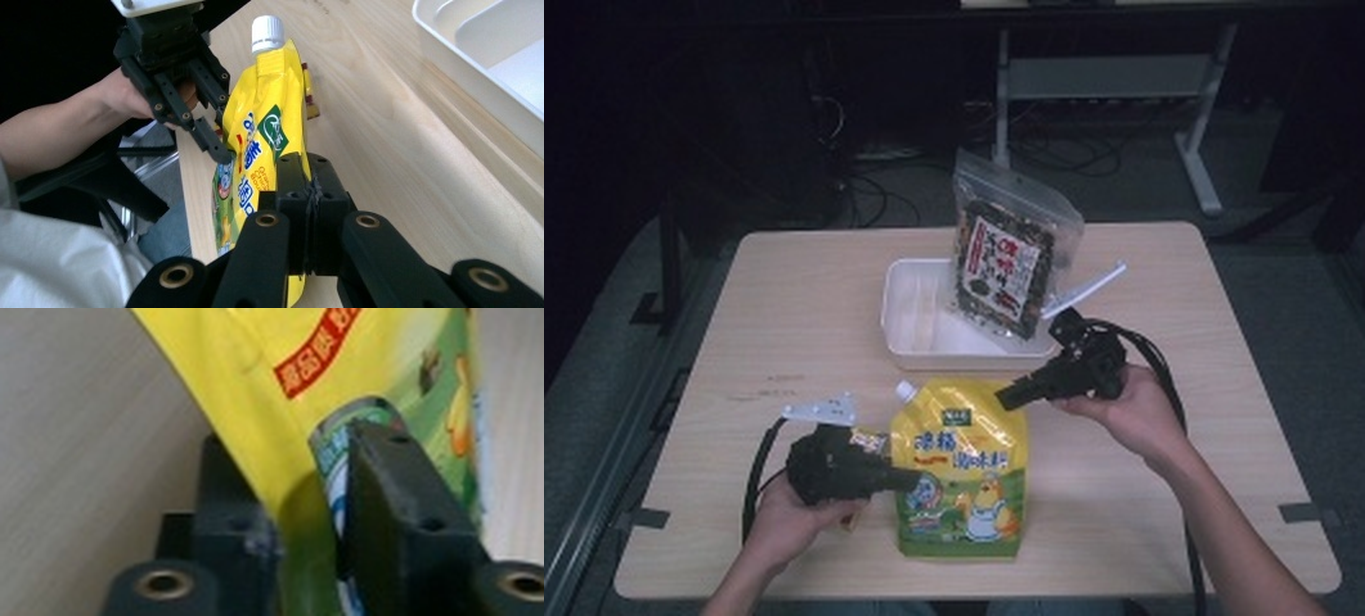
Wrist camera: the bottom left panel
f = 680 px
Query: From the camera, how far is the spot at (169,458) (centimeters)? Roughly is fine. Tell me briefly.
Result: It's roughly 18 cm from the lens.
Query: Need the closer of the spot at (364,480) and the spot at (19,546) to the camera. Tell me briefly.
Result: The spot at (364,480) sits closer.
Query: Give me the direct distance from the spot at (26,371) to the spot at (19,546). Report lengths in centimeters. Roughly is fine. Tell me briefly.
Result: Around 5 cm, point to point.
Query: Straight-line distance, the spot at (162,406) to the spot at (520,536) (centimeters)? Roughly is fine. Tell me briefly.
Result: The distance is about 13 cm.
